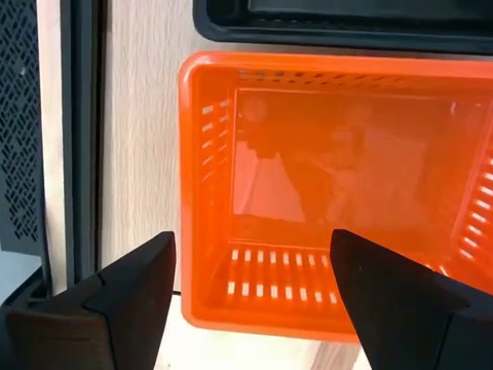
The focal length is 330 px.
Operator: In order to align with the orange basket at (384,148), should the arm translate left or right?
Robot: right
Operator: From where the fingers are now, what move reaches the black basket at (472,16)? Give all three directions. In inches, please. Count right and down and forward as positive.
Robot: 4.3, -3.1, 3.2
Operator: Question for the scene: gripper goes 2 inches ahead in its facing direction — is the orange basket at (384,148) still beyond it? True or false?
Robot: true
